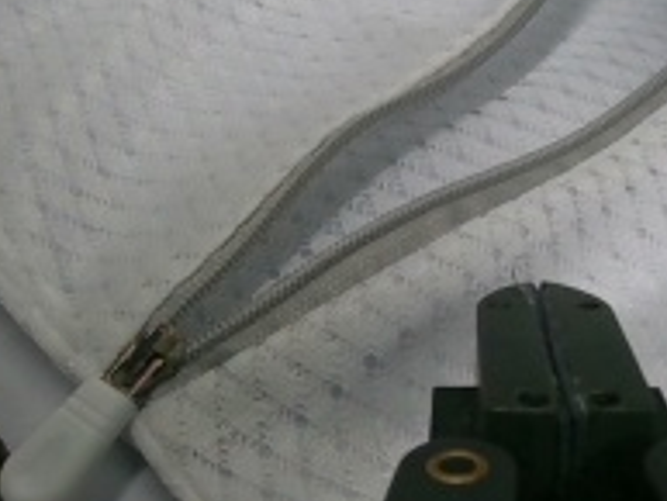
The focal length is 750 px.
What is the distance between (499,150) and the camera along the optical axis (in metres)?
0.127

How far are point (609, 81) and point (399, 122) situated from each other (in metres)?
0.048

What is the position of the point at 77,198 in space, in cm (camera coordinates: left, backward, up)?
(3.6, -11.8, 0.7)

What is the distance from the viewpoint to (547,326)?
0.294ft

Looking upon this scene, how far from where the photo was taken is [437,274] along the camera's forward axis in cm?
10.9

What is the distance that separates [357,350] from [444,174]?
3.8cm

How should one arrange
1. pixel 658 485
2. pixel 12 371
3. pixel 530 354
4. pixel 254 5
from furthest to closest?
1. pixel 254 5
2. pixel 12 371
3. pixel 530 354
4. pixel 658 485

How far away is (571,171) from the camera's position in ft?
0.433

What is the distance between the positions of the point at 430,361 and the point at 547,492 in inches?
1.19

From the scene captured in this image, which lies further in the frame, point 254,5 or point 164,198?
point 254,5

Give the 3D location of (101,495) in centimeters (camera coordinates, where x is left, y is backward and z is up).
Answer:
(2.8, -9.5, -3.0)

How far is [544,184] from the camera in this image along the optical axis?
0.401 feet

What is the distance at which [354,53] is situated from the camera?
142 mm

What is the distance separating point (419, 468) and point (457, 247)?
49 millimetres

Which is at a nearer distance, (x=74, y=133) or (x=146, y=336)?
(x=146, y=336)

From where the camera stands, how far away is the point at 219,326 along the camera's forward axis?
102 mm

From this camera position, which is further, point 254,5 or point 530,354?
point 254,5

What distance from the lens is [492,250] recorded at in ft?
0.371

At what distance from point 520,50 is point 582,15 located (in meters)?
0.022

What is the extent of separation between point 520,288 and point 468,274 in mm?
11

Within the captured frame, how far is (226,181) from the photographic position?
0.386 ft

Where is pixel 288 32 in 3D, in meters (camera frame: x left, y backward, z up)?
(0.008, -0.148, 0.041)

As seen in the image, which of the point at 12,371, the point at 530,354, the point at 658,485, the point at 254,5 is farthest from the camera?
the point at 254,5
